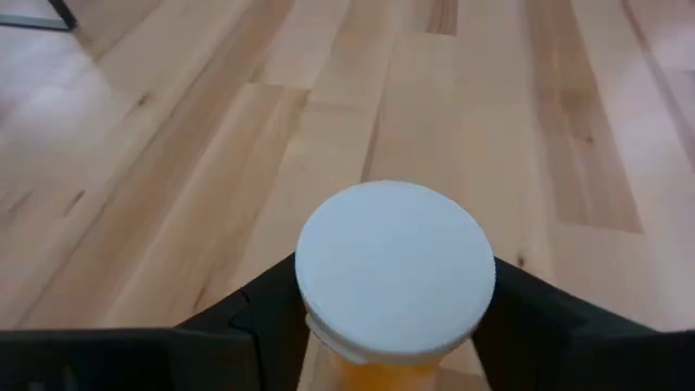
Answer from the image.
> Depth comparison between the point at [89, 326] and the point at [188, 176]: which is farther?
point at [188, 176]
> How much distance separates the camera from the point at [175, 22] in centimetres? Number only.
27.4
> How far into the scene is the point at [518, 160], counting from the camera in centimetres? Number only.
18.6
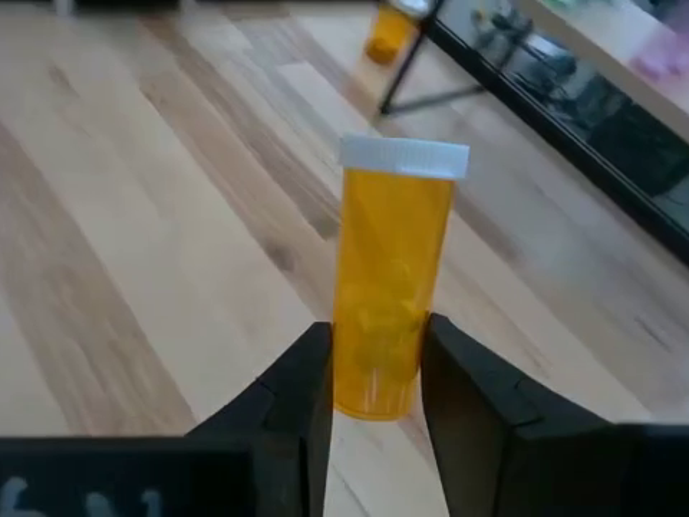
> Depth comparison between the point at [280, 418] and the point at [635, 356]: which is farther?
point at [635, 356]
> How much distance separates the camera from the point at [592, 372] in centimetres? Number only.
35.5
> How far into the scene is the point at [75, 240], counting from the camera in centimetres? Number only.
24.1
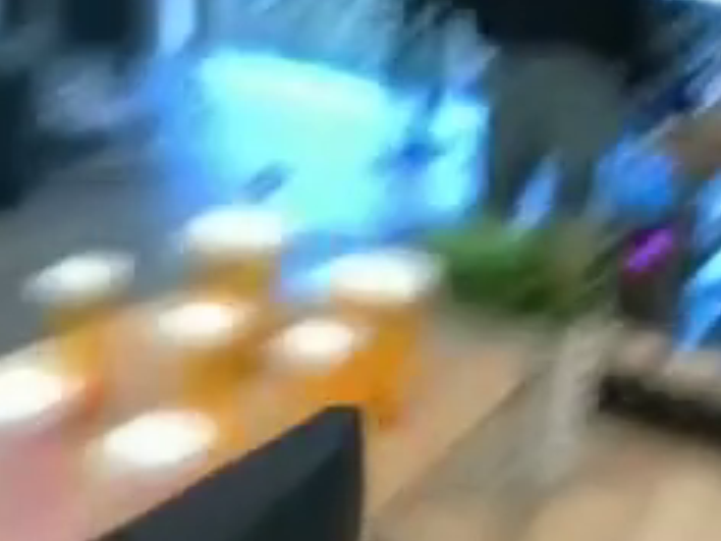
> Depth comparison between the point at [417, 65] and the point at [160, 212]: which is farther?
point at [417, 65]
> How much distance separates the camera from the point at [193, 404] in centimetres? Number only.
38.3
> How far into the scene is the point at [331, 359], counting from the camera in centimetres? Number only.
36.1
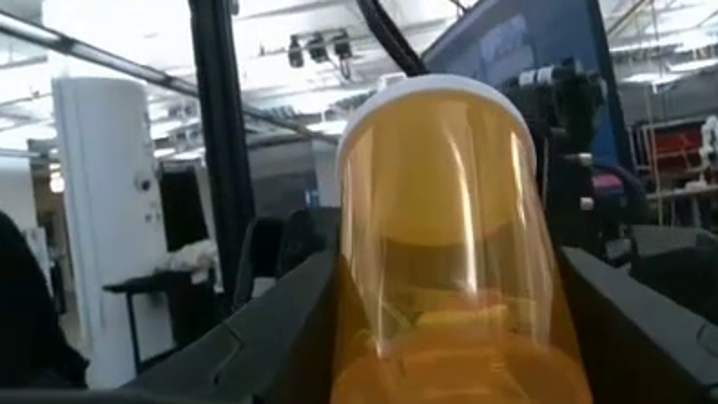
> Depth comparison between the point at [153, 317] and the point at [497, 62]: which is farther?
point at [153, 317]
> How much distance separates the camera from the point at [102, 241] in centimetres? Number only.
383.6
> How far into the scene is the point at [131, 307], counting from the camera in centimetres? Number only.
384.2
